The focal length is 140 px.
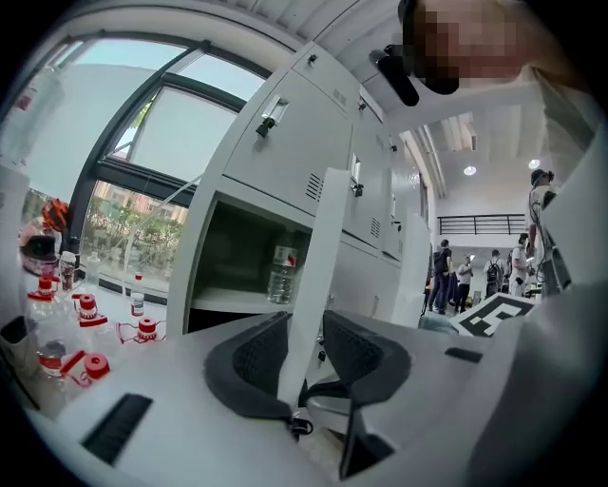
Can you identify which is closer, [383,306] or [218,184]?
[218,184]

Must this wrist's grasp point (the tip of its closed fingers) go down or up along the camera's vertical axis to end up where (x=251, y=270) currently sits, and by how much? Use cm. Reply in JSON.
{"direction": "down", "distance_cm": 3.5}

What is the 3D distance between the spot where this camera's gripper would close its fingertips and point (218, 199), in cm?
23.7

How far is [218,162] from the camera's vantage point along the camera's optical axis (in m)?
0.21

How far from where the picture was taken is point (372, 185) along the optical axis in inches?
19.03

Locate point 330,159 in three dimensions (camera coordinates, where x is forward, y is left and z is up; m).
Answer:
(0.358, -0.071, 0.229)

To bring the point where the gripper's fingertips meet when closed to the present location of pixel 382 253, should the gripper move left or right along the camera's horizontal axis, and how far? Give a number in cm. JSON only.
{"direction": "right", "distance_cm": 30.5}

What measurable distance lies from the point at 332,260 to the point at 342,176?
6.9cm

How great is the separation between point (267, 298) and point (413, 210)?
3.590 feet

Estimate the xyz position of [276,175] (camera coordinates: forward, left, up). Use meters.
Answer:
(0.274, 0.056, 0.137)

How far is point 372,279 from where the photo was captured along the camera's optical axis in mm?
492

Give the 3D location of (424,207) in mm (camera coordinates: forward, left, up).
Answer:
(4209, -4315, 1257)

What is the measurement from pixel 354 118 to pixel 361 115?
0.278 ft

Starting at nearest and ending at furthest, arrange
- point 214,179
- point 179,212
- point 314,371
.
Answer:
point 214,179 → point 314,371 → point 179,212

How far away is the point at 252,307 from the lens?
308mm

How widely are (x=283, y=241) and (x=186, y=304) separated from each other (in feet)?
0.88

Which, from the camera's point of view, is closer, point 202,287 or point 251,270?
point 202,287

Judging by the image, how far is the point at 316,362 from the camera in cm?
34.5

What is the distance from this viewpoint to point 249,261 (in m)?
0.43

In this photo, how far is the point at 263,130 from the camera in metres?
0.23

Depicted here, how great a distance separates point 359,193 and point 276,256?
28.9 cm

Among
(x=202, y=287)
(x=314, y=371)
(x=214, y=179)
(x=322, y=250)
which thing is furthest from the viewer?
(x=314, y=371)

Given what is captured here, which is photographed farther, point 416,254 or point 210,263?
point 416,254

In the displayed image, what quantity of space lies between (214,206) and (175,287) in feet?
0.49

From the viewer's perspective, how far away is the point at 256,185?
250 millimetres

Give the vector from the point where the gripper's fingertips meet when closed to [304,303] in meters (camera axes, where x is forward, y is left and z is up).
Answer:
(-0.011, 0.008, 0.009)

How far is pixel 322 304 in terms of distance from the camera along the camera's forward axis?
0.323 ft
